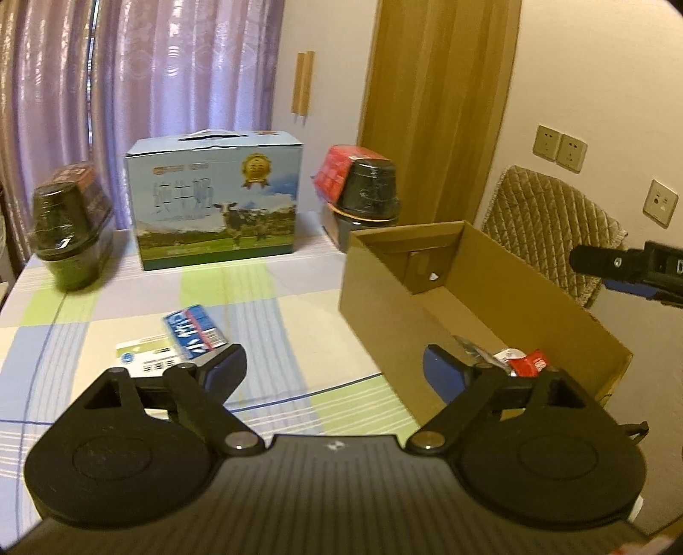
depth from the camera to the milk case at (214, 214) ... 47.2 centimeters
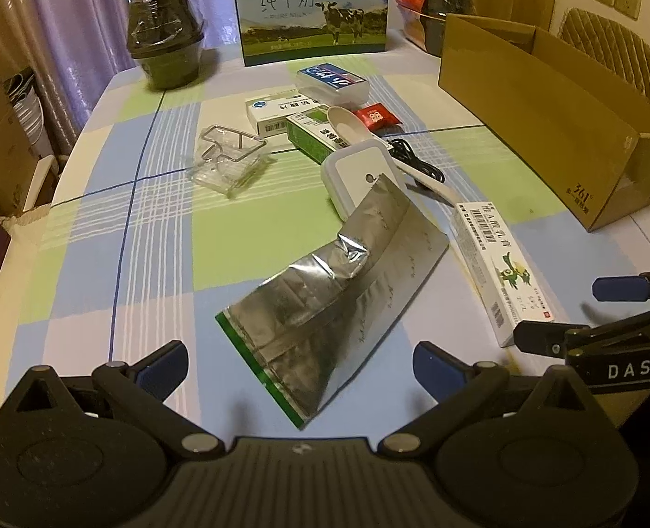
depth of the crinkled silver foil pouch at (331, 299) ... 19.6 centimeters
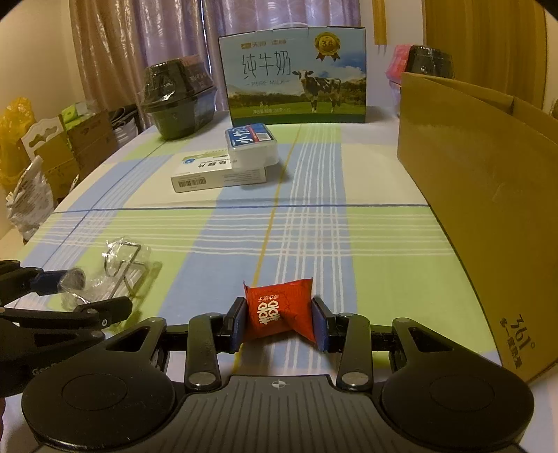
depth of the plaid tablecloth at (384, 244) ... 21.7 centimeters
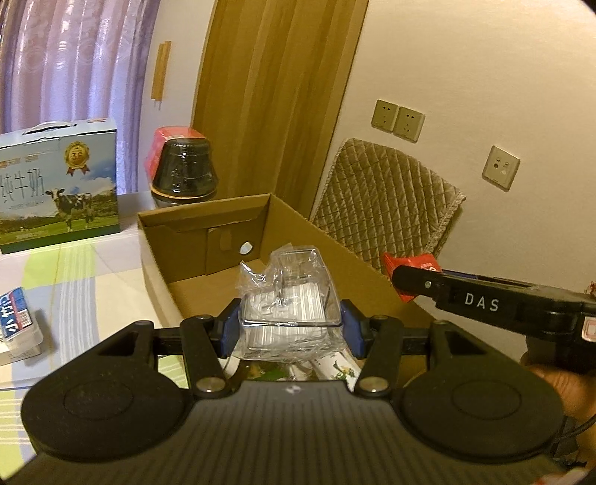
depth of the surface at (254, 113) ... 69.8 centimeters
